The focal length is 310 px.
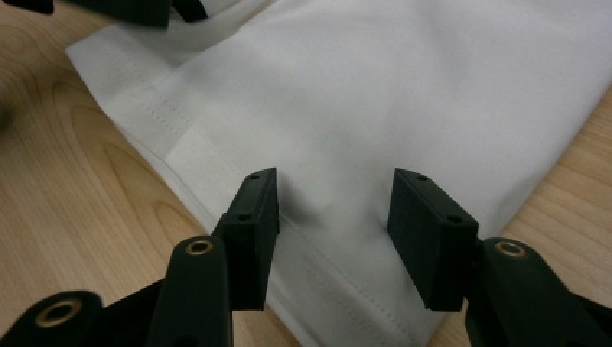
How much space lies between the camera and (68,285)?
0.399 ft

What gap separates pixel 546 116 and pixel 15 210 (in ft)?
0.720

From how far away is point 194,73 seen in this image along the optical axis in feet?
0.468

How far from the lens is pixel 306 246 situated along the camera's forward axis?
9.4 cm

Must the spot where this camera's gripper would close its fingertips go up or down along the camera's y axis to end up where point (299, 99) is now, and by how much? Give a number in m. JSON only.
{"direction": "up", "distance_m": 0.034}

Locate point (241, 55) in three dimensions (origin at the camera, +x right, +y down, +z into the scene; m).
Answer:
(-0.028, -0.051, 0.137)

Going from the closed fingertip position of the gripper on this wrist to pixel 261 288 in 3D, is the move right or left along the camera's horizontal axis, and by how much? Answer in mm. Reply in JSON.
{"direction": "left", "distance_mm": 19}

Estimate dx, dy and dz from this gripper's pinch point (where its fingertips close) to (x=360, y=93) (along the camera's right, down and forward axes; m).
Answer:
(0.011, -0.036, 0.002)

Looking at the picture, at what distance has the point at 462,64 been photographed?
0.120 metres

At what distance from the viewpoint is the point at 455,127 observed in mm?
105

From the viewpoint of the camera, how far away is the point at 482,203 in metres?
0.093

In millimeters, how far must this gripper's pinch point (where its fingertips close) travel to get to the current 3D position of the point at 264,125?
35

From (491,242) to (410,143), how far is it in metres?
0.043

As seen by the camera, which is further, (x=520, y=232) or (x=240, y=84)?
(x=240, y=84)

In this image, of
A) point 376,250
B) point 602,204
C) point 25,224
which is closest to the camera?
point 376,250

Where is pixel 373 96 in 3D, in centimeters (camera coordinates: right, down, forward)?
(2.4, -2.8, 11.3)

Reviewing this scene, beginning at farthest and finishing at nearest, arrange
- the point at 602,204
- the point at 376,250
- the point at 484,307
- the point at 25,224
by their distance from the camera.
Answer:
the point at 25,224 > the point at 602,204 > the point at 376,250 > the point at 484,307

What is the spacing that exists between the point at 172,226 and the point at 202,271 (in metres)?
0.077

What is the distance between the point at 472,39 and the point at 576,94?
4.3cm

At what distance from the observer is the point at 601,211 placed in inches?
4.36

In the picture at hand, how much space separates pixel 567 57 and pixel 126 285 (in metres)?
0.187

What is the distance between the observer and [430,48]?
126 millimetres

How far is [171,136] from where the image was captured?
0.415ft

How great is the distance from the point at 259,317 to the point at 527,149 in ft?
0.319

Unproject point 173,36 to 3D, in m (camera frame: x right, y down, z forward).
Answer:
(-0.068, -0.071, 0.162)

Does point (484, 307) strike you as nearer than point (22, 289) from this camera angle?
Yes
